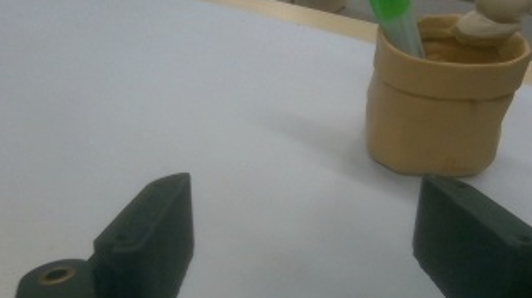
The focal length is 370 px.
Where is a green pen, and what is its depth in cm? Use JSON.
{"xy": [390, 9], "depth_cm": 19.4}
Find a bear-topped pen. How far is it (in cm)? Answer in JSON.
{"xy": [502, 9], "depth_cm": 18.9}
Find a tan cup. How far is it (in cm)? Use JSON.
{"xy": [444, 104], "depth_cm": 18.8}
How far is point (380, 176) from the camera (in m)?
0.23
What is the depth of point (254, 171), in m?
0.24
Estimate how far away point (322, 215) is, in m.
0.21
